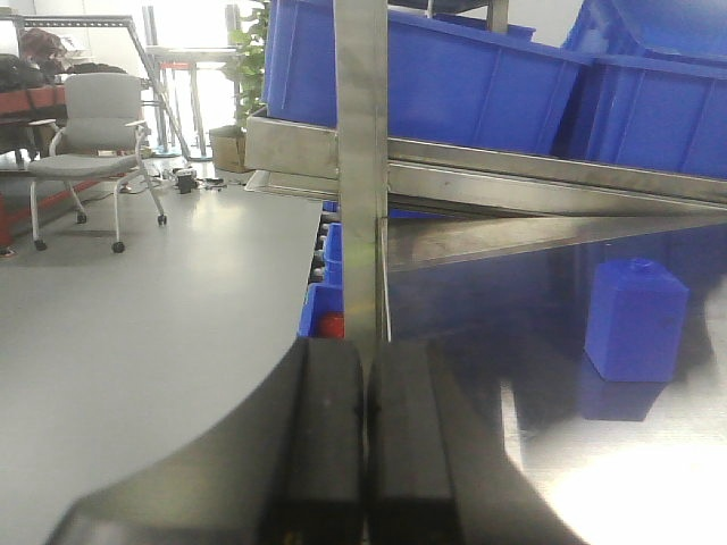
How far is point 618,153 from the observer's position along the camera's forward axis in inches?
31.16

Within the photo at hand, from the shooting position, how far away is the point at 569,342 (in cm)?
42.6

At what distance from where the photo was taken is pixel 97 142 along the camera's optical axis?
8.950 feet

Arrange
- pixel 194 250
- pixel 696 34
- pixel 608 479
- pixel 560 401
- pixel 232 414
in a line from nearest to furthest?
pixel 232 414 → pixel 608 479 → pixel 560 401 → pixel 696 34 → pixel 194 250

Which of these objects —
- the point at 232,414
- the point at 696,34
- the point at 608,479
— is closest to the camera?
the point at 232,414

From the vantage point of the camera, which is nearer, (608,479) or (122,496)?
(122,496)

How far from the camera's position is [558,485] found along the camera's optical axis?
28.8 cm

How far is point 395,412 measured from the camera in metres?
0.087

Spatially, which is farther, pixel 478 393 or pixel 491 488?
pixel 478 393

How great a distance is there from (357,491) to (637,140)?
0.834 m

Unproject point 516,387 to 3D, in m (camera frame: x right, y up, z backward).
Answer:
(0.109, -0.092, -0.371)

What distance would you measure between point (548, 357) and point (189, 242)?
2.406m

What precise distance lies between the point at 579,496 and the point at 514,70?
64.7cm

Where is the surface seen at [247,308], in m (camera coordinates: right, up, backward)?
(-0.361, -0.211, -1.978)

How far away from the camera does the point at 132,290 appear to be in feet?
6.994

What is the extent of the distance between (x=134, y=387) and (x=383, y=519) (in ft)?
5.265

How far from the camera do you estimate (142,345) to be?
5.707 feet

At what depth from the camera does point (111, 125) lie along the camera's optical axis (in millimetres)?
2739

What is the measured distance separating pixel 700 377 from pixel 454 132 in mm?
511

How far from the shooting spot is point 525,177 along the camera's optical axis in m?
0.761

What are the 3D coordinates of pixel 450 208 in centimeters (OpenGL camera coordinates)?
(13.3, 5.3, -74.8)

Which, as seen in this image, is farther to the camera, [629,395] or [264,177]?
[264,177]

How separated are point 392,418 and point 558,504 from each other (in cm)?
22.9
